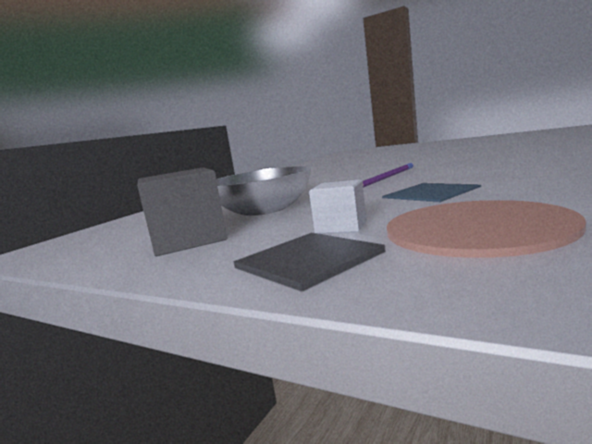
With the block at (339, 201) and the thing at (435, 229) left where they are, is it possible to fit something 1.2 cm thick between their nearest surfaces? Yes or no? Yes
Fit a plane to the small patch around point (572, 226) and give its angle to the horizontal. 0°
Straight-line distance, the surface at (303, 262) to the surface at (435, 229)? 7.5 cm
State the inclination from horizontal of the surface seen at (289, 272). 0°
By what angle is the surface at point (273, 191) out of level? 66°
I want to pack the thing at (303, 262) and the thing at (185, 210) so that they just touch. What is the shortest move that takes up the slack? 5.6 cm
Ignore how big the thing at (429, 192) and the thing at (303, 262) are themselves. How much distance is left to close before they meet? 10.4 cm
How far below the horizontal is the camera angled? 13°
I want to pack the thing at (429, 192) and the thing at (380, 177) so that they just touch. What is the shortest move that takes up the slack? 5.1 cm
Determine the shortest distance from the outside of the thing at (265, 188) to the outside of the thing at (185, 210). 1.1 cm
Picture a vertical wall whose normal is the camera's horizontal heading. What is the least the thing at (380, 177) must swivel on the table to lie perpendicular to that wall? 42°
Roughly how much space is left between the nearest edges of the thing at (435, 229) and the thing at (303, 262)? 1.0 cm
